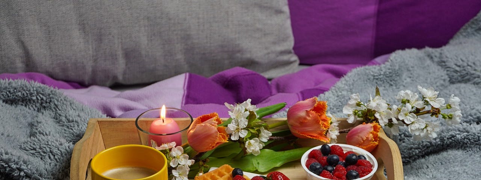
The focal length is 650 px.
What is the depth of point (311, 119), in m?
0.875
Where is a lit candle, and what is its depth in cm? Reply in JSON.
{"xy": [165, 129], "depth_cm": 88.9}
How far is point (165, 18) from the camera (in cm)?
118.7
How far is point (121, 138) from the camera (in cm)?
94.1
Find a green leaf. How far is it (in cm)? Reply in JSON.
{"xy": [260, 159], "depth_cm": 90.9}
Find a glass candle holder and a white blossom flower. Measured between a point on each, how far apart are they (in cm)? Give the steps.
Glass candle holder: at (162, 126), depth ≈ 89.1 cm
White blossom flower: at (333, 128), depth ≈ 91.7 cm
Difference in the image plane ≈ 23.8 cm
Depth difference = 91.7 - 89.1 = 2.6 cm
Straight-line distance = √(difference in the image plane² + depth difference²) = √(23.8² + 2.6²) = 23.9 cm
